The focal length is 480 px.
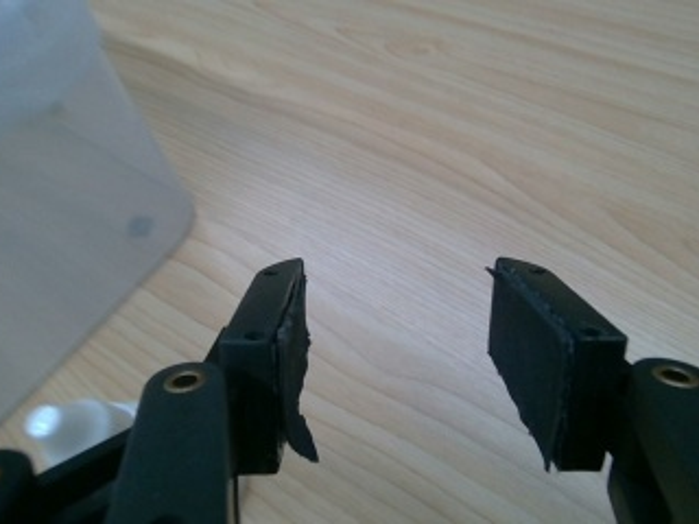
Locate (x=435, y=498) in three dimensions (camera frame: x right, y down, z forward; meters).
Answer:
(0.028, 0.077, 0.153)

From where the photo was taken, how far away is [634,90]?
0.784ft

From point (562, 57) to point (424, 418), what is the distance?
213 mm

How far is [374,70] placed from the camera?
276mm

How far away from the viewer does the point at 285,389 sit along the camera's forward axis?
74 mm

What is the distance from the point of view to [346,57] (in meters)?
0.287

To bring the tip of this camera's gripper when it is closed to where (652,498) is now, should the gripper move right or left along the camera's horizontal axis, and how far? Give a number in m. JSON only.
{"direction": "right", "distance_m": 0.030}

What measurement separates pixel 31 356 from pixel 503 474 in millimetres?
181

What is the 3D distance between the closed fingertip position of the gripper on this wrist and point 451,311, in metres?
0.082

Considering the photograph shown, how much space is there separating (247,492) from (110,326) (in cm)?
9.6

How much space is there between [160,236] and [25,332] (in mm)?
63

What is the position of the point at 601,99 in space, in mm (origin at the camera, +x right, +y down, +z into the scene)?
(129, -83, 239)

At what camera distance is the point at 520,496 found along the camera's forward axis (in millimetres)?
150

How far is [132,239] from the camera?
0.202 m

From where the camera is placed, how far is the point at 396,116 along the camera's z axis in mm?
253

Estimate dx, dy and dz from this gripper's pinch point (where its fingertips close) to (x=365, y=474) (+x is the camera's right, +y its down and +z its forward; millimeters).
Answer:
(-6, 63, 48)

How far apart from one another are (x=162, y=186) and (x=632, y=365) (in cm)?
19.0

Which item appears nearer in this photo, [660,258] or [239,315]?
[239,315]

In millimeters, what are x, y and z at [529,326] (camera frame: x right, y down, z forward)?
(33, 12, 85)

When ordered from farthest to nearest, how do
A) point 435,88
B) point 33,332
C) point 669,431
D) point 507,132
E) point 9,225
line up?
point 435,88 > point 507,132 > point 33,332 > point 9,225 > point 669,431

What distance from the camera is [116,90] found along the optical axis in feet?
0.558

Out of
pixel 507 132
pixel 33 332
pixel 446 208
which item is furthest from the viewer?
pixel 507 132

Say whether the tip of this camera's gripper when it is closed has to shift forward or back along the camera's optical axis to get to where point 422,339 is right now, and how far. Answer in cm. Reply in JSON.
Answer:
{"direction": "forward", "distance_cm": 7.1}

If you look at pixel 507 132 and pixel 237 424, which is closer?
pixel 237 424

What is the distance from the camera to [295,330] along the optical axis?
88mm

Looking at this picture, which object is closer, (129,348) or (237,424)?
(237,424)

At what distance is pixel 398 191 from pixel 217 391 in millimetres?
172
